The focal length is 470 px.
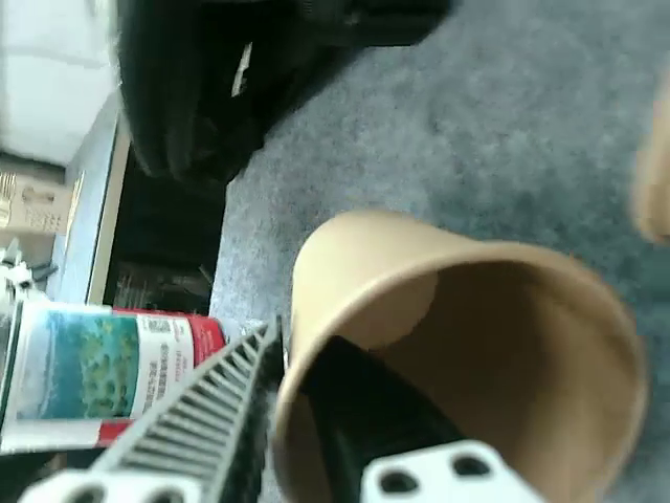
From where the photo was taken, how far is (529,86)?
17.3cm

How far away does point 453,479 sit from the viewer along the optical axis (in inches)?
2.84

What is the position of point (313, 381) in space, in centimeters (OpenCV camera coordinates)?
(-0.4, 2.9, 10.5)

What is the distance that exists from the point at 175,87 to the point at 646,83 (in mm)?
189

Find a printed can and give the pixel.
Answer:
(95, 367)

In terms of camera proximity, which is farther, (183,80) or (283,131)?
(283,131)

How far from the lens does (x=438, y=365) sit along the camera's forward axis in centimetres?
15.8

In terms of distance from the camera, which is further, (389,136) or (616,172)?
(389,136)

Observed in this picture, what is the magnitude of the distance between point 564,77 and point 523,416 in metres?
0.112

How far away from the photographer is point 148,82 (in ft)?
0.701

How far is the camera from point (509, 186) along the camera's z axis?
0.563 ft

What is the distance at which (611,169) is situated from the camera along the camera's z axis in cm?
14.3

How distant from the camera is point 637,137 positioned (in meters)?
0.138

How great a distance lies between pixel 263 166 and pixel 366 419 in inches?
10.62

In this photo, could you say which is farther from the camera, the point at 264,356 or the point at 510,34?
the point at 510,34

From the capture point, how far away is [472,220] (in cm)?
18.1

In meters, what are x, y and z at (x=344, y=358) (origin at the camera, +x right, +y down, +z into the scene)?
(0.003, 0.025, 0.112)

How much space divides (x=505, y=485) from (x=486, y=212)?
122mm
